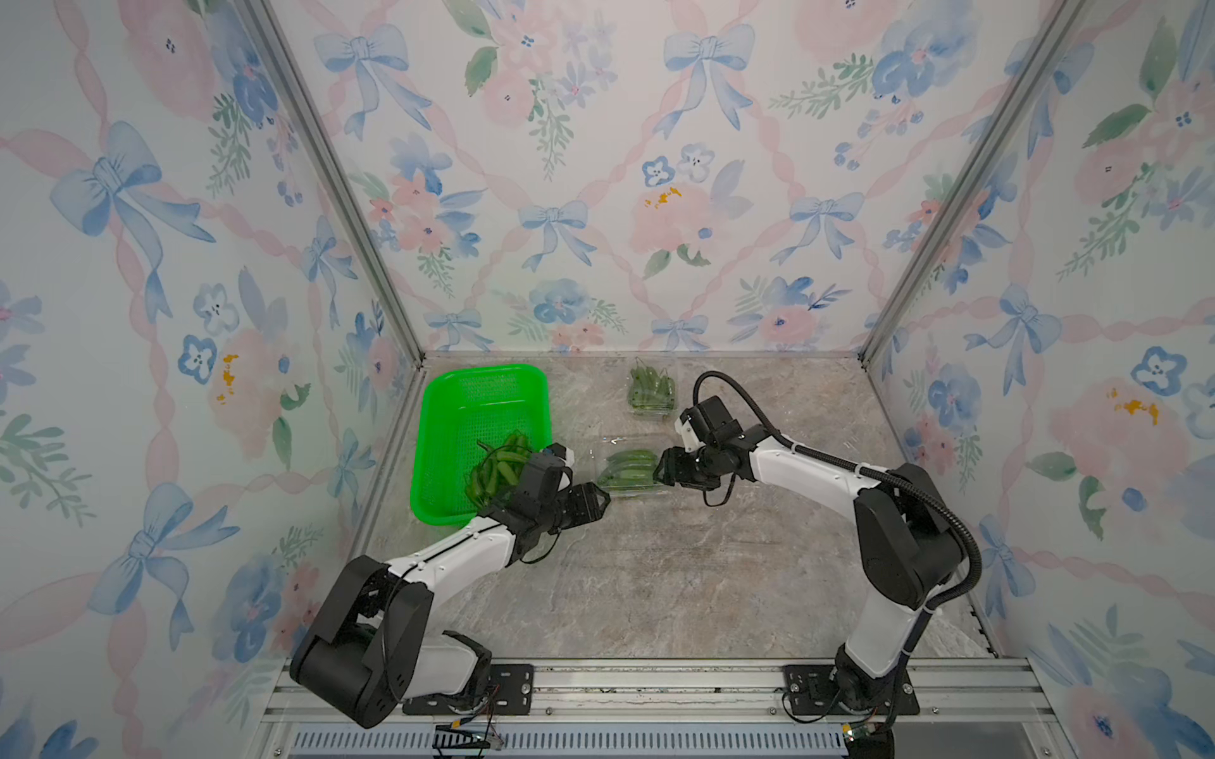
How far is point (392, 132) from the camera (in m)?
0.848
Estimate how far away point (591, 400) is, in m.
1.146
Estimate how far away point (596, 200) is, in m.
0.955
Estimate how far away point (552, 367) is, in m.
1.216
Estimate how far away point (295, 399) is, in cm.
79.6
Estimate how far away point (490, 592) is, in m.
0.859
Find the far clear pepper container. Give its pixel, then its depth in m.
(652, 393), 1.112 m
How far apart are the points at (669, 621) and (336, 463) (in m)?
0.701
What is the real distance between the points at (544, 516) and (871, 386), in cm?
96.7
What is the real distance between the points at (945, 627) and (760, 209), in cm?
84.8
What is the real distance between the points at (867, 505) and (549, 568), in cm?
58.7
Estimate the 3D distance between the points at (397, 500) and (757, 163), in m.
0.979
